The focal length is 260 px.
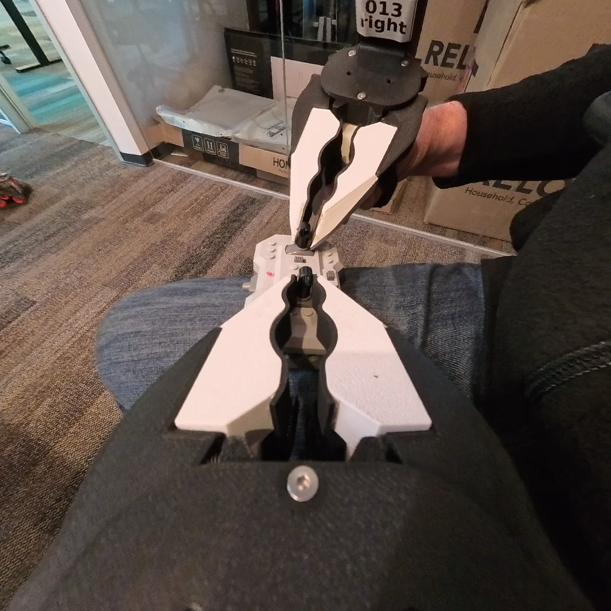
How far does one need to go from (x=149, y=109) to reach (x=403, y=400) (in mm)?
1988

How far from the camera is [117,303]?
0.216 meters

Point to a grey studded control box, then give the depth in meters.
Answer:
(264, 263), 0.167 meters

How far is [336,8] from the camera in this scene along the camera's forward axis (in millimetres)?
2060

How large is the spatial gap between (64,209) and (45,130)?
1099 millimetres

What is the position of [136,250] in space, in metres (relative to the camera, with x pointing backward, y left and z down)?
(-1.166, 0.766, -0.248)

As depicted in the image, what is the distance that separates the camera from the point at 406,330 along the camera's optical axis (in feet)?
0.530

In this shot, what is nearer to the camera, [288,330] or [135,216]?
[288,330]

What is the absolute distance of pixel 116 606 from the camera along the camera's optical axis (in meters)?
0.036

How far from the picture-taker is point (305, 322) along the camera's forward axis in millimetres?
133

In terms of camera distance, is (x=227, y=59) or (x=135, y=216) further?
(x=227, y=59)

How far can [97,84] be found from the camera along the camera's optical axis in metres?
1.252

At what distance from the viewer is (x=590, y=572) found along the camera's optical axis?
0.069 metres

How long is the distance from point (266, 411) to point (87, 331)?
1.164m

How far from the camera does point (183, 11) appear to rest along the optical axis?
4.570 ft

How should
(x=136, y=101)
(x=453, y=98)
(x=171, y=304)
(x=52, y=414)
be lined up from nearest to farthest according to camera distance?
(x=171, y=304), (x=453, y=98), (x=52, y=414), (x=136, y=101)

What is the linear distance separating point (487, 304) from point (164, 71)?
2030 mm

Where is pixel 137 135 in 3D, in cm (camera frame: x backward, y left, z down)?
(-144.5, 94.5, -95.7)

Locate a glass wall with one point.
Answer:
(172,49)
